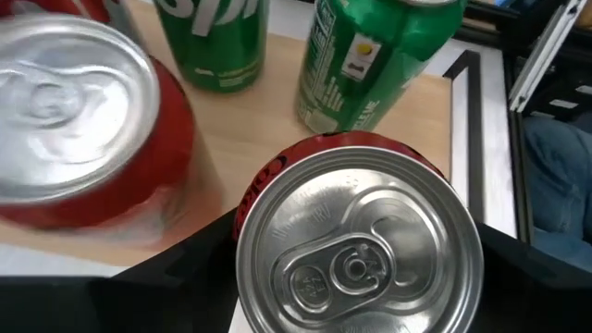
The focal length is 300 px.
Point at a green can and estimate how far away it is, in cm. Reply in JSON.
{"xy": [215, 28], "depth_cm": 15.3}
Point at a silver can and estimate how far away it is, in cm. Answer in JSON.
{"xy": [361, 254], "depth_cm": 7.1}
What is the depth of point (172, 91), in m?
0.09
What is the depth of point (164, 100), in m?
0.08
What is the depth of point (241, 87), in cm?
21.5
